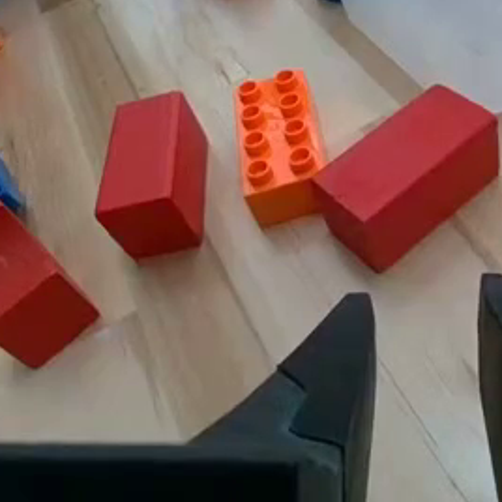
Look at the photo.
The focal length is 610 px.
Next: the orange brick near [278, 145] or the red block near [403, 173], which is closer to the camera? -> The red block
